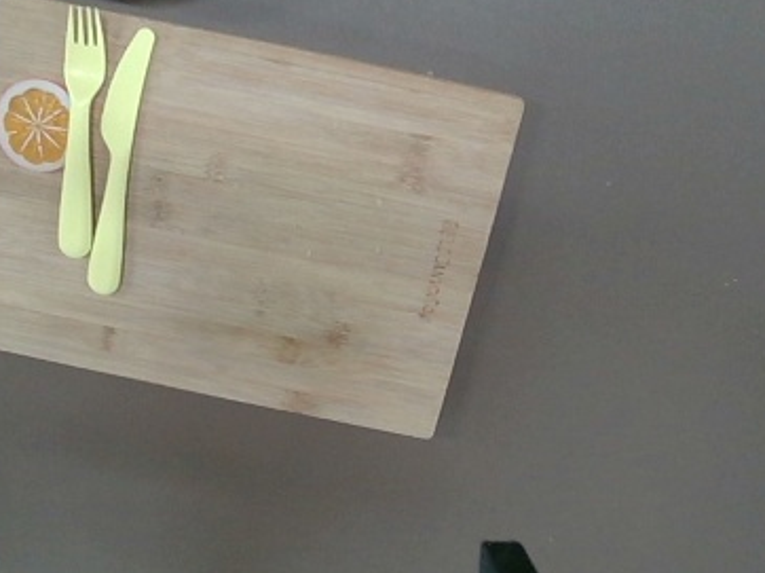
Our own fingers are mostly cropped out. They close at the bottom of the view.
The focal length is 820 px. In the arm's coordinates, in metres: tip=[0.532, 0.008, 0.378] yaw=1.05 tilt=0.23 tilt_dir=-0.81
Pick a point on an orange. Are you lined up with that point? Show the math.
Orange: at (28, 115)
Where the gripper would land: (313, 168)
Gap right in the picture ≈ -0.178 m
Gap up in the picture ≈ 0.037 m
Picture right, in the arm's axes = (cos(yaw), sin(yaw)) = (cos(1.05), sin(1.05)) = (0.498, 0.867)
Picture up, in the arm's axes = (-sin(yaw), cos(yaw)) = (-0.867, 0.498)
Move = gap right × picture right + gap up × picture up = -0.178 × (0.498, 0.867) + 0.037 × (-0.867, 0.498) = (-0.121, -0.136) m
New position = tip + move = (0.532, 0.008) + (-0.121, -0.136) = (0.411, -0.128) m
Distance to move = √((-0.121)² + (-0.136)²) = 0.182 m
Lined up (within 0.02 m)? 0.182 ≥ 0.02, so no
